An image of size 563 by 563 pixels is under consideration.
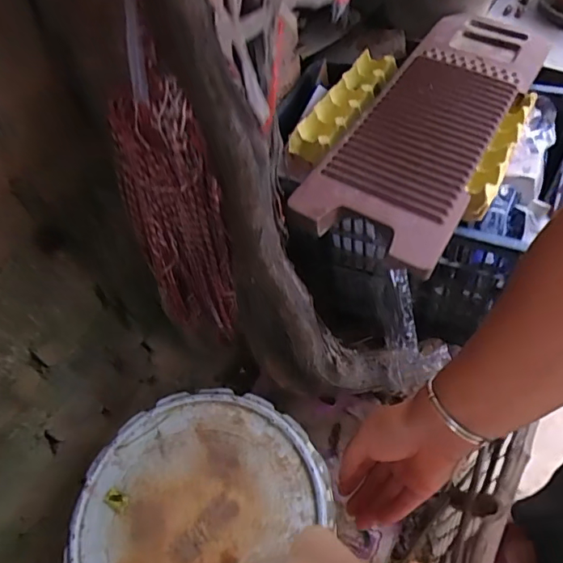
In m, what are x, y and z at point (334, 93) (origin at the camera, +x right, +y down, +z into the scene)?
(0.085, -0.301, 0.762)

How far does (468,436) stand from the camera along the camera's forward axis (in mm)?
353

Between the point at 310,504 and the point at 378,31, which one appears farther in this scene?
the point at 378,31

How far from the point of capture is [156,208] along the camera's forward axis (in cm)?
57.5

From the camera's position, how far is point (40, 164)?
601mm

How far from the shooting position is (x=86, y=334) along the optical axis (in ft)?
2.24

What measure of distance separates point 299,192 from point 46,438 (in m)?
0.50

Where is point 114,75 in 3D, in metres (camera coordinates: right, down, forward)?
(-0.196, -0.242, 0.559)

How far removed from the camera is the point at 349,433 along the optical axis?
950mm

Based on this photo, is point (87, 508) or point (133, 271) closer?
point (87, 508)

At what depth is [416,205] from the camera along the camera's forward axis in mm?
580

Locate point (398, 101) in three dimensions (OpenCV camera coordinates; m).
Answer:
(0.173, -0.267, 0.704)

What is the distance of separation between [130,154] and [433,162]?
38.2cm

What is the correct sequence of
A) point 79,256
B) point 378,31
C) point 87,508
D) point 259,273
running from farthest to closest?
point 378,31
point 79,256
point 87,508
point 259,273

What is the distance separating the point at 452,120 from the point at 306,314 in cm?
35.4

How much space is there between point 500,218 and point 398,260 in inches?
9.48

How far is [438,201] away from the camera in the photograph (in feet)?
1.92

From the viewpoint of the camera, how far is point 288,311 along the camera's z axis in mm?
555

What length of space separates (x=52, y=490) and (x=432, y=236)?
659mm

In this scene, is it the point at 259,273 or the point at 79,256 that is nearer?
the point at 259,273

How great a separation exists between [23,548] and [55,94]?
659 millimetres

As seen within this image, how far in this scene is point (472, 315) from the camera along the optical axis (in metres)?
0.83

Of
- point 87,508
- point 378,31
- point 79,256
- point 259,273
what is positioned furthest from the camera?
point 378,31
